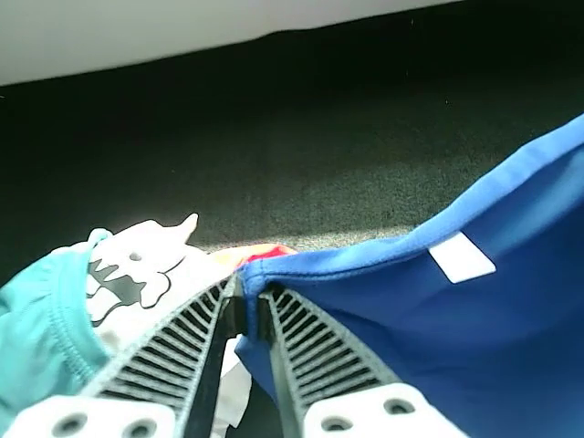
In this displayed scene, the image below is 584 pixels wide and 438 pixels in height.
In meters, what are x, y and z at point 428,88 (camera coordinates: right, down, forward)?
(0.136, -0.116, 0.388)

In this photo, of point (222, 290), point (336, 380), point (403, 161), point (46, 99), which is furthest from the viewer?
point (46, 99)

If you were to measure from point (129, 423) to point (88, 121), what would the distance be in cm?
47.8

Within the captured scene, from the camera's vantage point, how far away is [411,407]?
0.244ft

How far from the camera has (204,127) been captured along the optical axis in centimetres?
43.4

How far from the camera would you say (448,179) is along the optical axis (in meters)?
0.344

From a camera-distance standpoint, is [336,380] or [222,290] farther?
[222,290]

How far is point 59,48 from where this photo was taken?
1.605 ft

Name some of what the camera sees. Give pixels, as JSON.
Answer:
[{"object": "white label", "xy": [461, 258]}]

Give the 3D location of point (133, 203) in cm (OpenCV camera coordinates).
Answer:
(-14.7, -0.8, 41.2)

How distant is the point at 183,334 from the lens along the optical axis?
97mm

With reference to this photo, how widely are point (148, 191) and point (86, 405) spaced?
362mm

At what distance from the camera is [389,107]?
0.390m

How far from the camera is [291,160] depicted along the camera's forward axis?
390mm

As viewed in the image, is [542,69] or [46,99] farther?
[46,99]

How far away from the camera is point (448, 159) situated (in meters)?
0.352

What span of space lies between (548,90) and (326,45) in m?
0.214

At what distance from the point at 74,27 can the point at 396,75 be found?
35.2 cm
